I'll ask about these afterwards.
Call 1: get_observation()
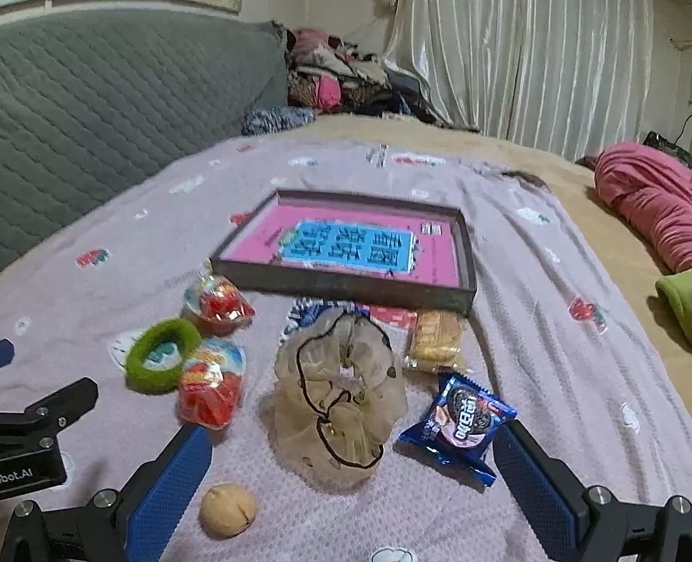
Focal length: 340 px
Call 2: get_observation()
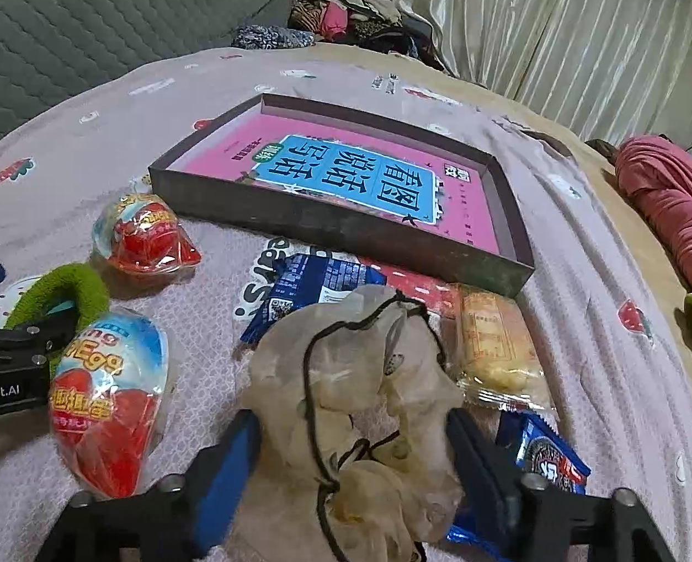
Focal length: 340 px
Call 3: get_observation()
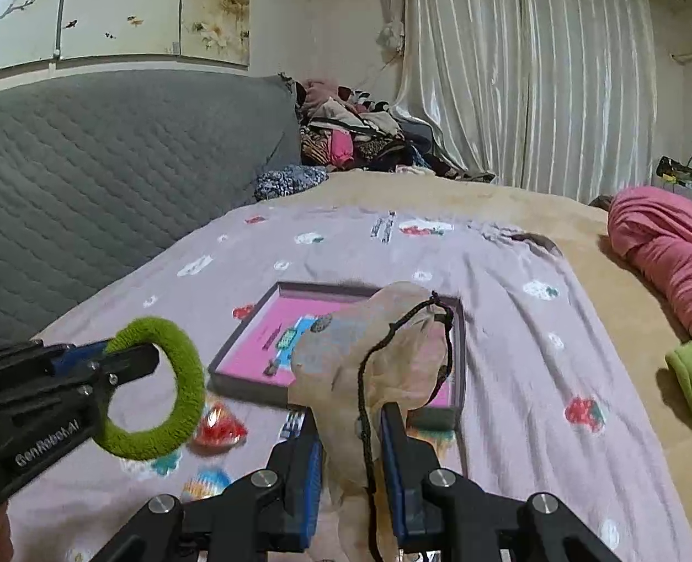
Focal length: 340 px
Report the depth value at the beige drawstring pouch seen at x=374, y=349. 10.7cm
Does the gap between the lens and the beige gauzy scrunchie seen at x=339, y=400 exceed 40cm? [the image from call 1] no
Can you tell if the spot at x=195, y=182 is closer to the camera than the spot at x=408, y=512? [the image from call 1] no
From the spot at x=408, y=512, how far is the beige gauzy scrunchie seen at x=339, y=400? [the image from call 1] 8.4cm
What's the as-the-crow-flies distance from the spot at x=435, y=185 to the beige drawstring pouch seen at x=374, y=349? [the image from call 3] 144.0cm
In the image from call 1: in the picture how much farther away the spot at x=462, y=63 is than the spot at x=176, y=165 131.7cm
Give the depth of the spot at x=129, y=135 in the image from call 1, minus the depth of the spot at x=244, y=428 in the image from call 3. 39.7cm
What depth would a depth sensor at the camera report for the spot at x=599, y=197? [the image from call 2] 53.8cm
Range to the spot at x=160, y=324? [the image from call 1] 28.7cm
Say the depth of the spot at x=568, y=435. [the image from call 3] 27.8cm
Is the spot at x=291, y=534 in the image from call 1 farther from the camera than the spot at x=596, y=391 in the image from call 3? no
